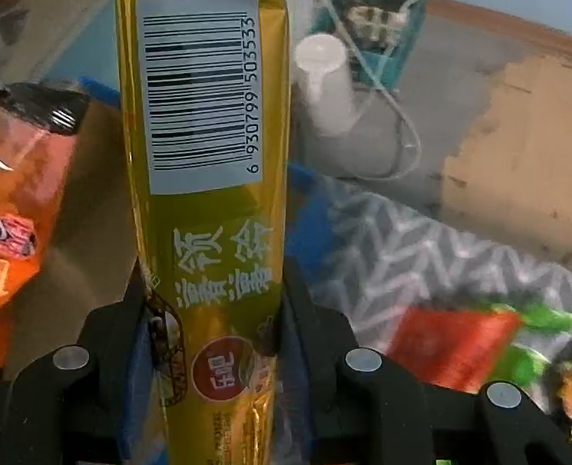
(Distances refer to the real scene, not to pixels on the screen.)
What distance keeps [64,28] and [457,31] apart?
119.3cm

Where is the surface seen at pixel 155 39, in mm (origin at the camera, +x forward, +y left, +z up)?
(67, 20, 30)

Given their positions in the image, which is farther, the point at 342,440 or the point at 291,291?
the point at 291,291

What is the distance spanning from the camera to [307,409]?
7.8cm

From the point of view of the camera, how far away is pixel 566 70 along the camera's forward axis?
1.180 meters

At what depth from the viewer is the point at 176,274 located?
0.283 ft

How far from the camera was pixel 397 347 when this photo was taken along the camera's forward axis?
32.7cm

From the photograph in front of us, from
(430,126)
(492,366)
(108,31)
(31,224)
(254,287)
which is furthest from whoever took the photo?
(430,126)

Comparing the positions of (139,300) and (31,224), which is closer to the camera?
(139,300)

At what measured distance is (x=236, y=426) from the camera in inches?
4.52

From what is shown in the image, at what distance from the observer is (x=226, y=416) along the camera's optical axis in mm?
111

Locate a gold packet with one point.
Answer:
(203, 84)

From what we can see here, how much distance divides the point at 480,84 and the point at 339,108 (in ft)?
1.472

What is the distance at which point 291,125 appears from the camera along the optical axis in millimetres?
1267

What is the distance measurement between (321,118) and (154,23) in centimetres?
108.9

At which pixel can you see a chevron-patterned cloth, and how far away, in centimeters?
(428, 238), 36.3 centimeters

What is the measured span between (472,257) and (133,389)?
0.324 metres

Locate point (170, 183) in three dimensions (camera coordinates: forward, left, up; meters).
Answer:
(0.078, 0.019, 0.008)

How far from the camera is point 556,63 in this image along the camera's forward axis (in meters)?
1.195
